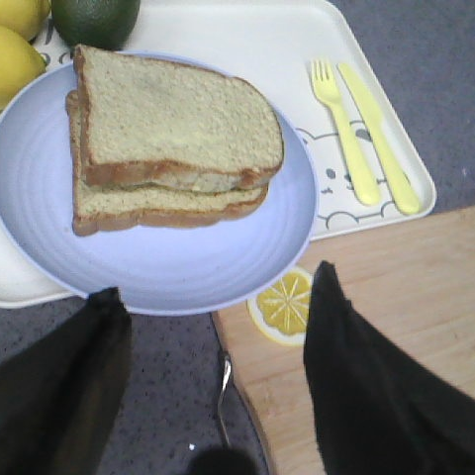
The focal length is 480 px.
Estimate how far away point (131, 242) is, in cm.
32.7
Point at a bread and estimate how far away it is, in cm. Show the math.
Pixel: (170, 124)
Edge pixels: (82, 114), (279, 126)
Span in the image = sqrt((279 - 82)^2 + (126 - 114)^2) = 197 px
Physical span ≈ 14.0 cm
Depth = focal length * physical span / span in the image = 480 * 14.0 / 197 = 34.1 cm
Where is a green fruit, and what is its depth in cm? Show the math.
Pixel: (100, 24)
Edge pixels: (54, 25), (134, 25)
Span in the image = 134 - 54 = 80 px
Physical span ≈ 5.9 cm
Depth = focal length * physical span / span in the image = 480 * 5.9 / 80 = 35.4 cm
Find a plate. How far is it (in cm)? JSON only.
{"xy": [167, 271], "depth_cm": 32.2}
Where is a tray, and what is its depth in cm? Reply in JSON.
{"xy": [234, 37], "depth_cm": 46.3}
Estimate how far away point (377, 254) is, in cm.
37.7
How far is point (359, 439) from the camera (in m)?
0.089
